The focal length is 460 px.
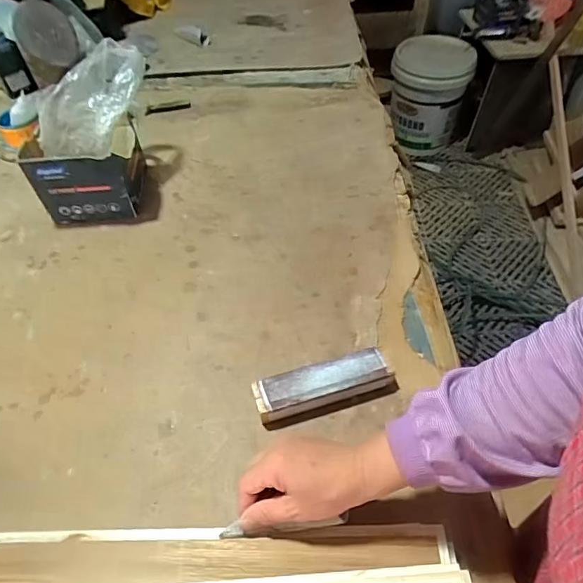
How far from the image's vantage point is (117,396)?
524 millimetres

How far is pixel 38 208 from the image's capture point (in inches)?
27.42

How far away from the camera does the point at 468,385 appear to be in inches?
13.94

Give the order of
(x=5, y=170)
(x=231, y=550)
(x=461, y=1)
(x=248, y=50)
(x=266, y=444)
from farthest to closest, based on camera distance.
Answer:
(x=461, y=1)
(x=248, y=50)
(x=5, y=170)
(x=266, y=444)
(x=231, y=550)

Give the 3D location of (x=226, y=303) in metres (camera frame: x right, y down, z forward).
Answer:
(-0.086, 0.017, 0.608)

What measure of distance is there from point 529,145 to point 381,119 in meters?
1.51

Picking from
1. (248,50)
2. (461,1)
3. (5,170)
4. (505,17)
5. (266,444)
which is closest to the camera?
(266,444)

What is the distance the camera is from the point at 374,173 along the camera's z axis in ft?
2.56

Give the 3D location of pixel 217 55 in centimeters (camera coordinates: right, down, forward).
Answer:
(-15.4, -48.6, 96.9)

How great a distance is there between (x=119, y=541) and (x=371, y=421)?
0.28 meters

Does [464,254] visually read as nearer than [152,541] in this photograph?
No

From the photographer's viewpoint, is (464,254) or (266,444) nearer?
(266,444)

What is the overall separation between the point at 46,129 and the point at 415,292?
21.64 inches

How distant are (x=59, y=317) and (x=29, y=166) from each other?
20.4cm

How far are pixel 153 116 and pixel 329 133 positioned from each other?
31.4cm

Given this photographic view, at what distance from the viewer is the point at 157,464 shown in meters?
0.48

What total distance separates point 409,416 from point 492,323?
1.24 metres

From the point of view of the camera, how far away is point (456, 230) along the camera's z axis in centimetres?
172.5

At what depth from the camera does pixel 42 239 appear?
0.67m

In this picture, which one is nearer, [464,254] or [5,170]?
[5,170]

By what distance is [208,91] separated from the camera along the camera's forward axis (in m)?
0.90

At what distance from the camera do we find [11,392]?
528 millimetres

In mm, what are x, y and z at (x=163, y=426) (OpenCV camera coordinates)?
(-142, 149, 504)
